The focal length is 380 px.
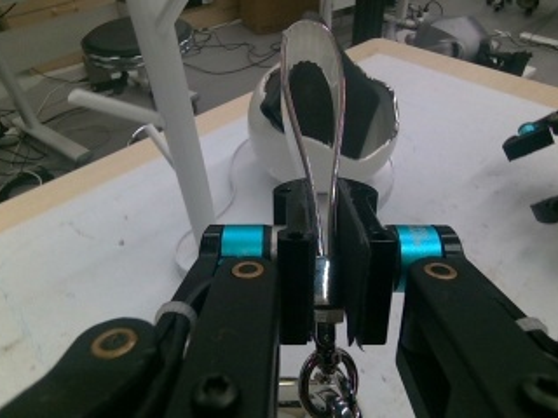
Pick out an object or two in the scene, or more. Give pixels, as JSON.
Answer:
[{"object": "small metal ring", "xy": [323, 384]}, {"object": "white bowl", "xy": [372, 145]}]

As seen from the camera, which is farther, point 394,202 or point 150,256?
point 394,202

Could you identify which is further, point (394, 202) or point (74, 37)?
point (74, 37)

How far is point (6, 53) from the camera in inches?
65.82

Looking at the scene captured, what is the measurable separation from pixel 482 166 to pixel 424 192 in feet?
0.277

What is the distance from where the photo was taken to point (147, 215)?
0.362 metres

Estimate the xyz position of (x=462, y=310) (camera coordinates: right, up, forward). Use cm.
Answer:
(3.0, -1.7, 6.2)

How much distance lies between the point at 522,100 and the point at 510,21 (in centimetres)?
267.4

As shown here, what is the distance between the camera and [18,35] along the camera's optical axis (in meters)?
1.713

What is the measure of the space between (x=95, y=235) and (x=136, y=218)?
0.039 m

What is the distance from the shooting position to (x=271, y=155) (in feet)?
1.044

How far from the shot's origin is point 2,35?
1632 millimetres

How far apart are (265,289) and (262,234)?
2.3 cm

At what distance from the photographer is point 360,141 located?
1.131 feet

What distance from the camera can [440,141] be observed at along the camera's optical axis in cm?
43.4

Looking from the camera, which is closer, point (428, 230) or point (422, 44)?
point (428, 230)

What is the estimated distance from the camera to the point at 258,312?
63mm

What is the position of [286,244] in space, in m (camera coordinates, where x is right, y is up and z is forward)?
(0.002, -0.008, 0.082)
